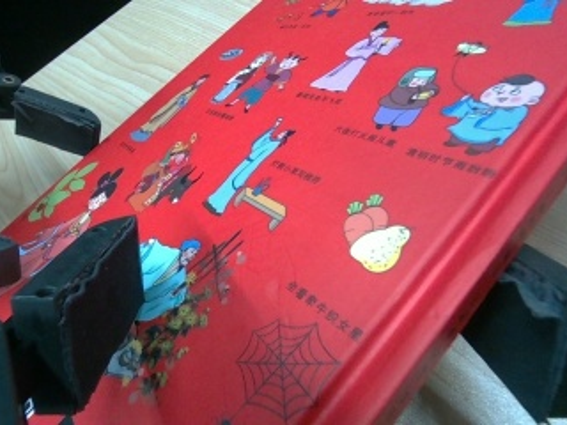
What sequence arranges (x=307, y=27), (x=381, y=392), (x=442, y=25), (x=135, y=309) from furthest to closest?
(x=307, y=27) → (x=442, y=25) → (x=135, y=309) → (x=381, y=392)

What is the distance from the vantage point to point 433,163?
7.8 centimetres

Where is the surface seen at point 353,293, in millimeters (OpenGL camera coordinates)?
(12, -14, -69)

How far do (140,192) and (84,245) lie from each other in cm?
6.1

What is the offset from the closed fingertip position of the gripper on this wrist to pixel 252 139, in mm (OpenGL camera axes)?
(-11, 29, -5)

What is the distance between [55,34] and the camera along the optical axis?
108.3 centimetres

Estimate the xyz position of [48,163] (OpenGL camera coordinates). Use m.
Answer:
(-0.155, 0.032, -0.243)

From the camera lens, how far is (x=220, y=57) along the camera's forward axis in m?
0.186

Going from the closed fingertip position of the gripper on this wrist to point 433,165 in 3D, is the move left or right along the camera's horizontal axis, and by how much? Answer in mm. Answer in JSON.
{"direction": "right", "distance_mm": 28}

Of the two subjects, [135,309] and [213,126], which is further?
[213,126]

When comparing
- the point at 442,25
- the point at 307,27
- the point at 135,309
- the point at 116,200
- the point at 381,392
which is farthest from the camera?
the point at 307,27

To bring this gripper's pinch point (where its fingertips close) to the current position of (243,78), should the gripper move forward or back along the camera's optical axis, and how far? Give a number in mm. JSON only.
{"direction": "forward", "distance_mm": 45}

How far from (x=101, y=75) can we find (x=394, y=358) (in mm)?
305

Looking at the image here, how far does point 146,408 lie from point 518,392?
0.230 ft

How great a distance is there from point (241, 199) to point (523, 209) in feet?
0.198

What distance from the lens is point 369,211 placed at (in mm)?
78

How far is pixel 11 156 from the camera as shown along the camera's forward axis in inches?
10.18

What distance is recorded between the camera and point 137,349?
0.272 ft

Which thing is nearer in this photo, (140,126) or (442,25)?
(442,25)

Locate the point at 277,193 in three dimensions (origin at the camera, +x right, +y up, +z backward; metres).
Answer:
(-0.002, 0.005, -0.094)

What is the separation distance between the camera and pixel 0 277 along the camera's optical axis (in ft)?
0.397

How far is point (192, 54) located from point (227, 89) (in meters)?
0.133

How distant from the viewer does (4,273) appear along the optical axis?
4.77 inches

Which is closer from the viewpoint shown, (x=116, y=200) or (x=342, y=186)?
(x=342, y=186)

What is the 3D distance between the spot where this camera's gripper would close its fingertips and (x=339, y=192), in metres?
0.031

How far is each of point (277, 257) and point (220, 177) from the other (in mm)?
38

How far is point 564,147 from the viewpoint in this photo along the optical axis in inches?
2.81
